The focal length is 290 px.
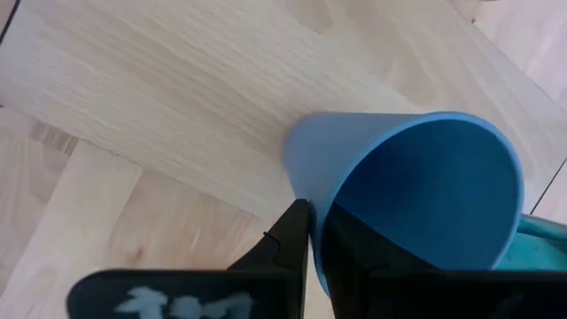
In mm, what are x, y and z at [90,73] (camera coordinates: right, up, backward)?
(-107, 48, -157)

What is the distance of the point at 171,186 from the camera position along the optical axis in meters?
0.222

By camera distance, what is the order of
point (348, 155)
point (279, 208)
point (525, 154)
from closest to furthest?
point (348, 155), point (279, 208), point (525, 154)

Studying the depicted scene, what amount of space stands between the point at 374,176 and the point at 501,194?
0.228ft

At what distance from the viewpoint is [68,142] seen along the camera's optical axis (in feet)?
0.652

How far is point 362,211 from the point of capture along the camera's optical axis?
164 mm

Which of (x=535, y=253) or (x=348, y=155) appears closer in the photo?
(x=348, y=155)

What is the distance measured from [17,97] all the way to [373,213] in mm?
202

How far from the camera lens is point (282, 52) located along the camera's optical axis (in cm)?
18.0

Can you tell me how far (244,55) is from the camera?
0.573 feet

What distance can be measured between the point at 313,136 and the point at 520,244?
131mm

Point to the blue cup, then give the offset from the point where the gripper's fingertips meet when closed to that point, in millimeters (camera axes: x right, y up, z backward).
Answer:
(416,195), offset (57, 1, -38)

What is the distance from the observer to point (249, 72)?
6.99 inches

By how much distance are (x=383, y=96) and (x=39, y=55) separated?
20.6 centimetres

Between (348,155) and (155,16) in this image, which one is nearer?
(348,155)

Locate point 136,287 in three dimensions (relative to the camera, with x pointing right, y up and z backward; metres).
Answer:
(-0.018, -0.016, -0.035)

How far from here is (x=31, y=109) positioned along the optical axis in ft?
0.503

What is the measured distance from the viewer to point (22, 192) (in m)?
0.198
